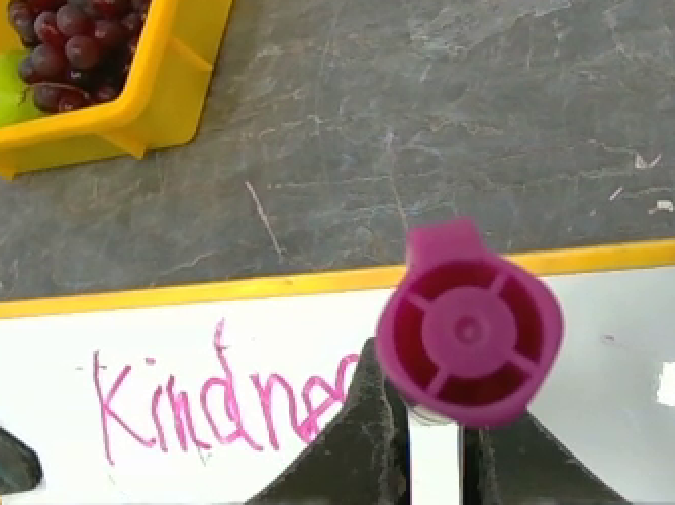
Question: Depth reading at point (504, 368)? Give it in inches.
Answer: 3.2 inches.

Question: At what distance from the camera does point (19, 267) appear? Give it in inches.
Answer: 23.7 inches.

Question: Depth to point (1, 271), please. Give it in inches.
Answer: 24.2 inches.

